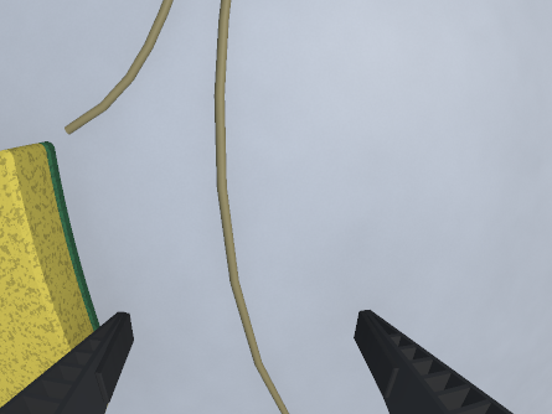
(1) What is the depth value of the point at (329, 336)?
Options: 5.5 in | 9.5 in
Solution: 5.5 in
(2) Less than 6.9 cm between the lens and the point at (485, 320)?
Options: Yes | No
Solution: No
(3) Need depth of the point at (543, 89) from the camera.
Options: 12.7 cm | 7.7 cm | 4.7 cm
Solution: 12.7 cm
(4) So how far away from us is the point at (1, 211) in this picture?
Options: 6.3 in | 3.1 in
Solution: 3.1 in
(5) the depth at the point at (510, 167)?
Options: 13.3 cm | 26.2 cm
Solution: 13.3 cm
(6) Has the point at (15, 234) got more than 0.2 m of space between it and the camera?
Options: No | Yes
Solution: No
